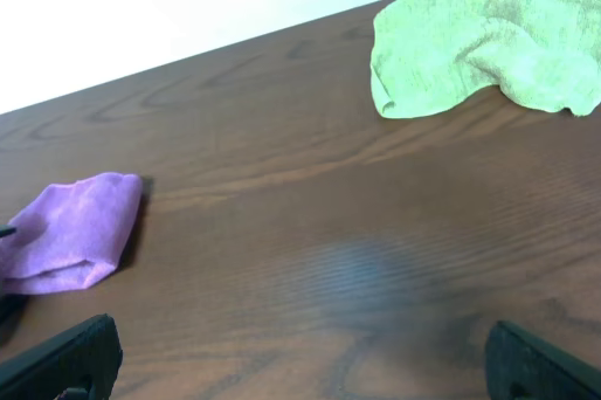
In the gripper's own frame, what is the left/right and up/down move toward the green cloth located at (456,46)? right 6.7 inches / up 2.4 inches
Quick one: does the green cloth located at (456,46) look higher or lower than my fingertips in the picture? higher
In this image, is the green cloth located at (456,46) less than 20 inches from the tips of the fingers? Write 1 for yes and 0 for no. 1
